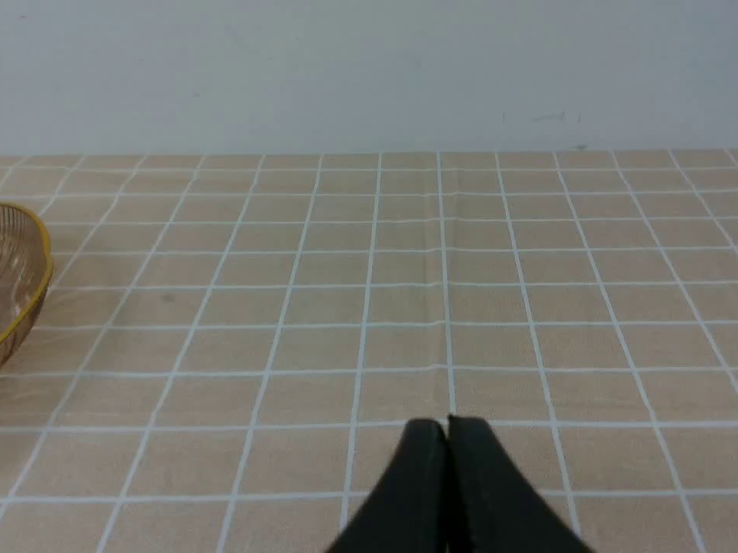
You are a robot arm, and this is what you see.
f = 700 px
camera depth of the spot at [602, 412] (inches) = 13.2
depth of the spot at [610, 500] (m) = 0.294
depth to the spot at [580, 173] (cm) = 54.6
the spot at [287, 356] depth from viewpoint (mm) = 381
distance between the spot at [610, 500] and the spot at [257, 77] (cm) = 40.9
